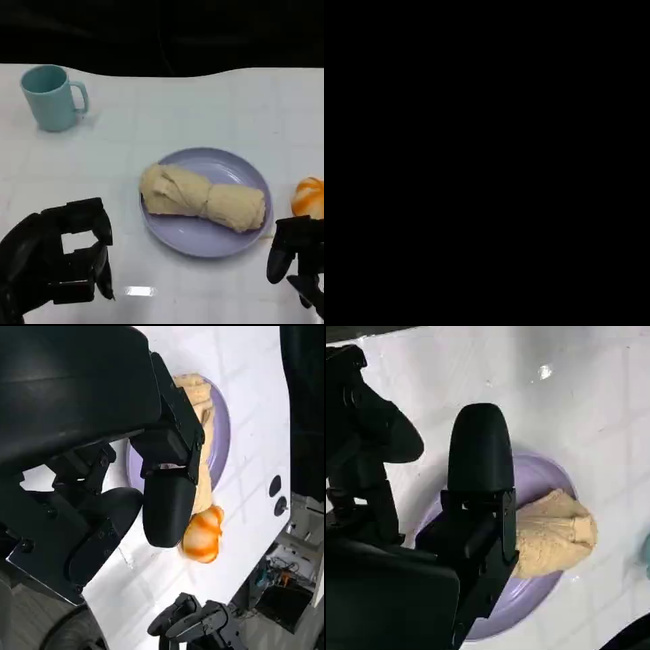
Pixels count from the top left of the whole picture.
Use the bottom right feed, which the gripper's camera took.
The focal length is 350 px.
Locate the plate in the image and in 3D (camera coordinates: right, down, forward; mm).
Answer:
(532, 472), at (45, -16, 363)

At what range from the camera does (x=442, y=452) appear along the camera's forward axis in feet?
1.02

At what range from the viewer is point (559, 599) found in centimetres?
47.8

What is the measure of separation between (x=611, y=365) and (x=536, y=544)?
0.22 meters

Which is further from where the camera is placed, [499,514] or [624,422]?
[624,422]

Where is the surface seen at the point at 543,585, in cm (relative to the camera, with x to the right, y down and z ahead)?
(6.5, 11.5, 41.2)

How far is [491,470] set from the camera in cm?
11.1

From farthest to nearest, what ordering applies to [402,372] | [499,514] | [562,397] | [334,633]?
[562,397] → [402,372] → [499,514] → [334,633]

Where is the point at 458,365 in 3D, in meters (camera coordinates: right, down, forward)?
(-0.025, -0.103, 0.291)

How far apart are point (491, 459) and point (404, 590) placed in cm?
5.7

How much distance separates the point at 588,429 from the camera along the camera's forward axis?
0.41 metres

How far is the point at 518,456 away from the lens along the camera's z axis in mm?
333

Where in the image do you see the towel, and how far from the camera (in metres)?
(556,541), 0.341 metres

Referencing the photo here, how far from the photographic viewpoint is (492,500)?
0.11 metres

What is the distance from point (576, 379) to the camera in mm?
373

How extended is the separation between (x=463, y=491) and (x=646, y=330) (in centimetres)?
39.3

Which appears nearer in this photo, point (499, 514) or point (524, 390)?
point (499, 514)

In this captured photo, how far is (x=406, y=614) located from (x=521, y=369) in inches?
11.83

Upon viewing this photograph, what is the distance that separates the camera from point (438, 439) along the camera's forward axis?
303mm
